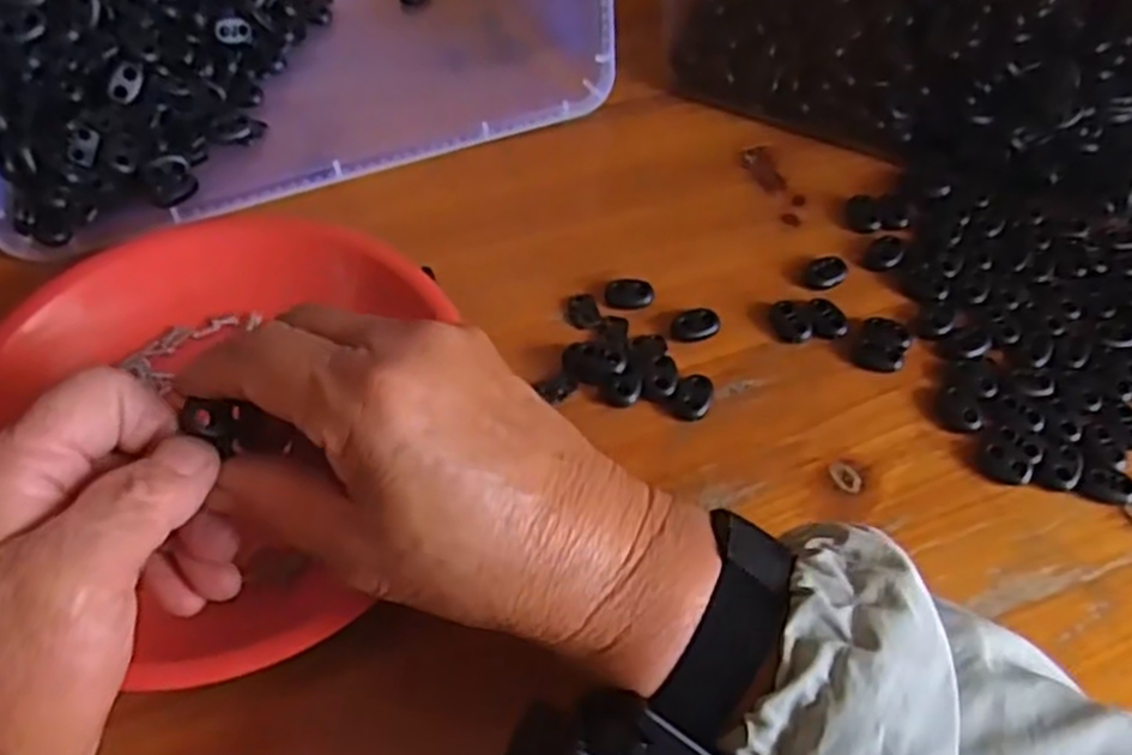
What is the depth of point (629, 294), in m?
0.40
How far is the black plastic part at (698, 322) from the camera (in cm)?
39.3
